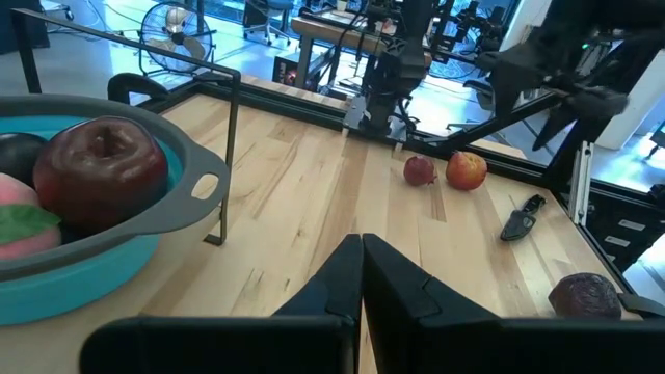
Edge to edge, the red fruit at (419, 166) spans 5 centimetres.
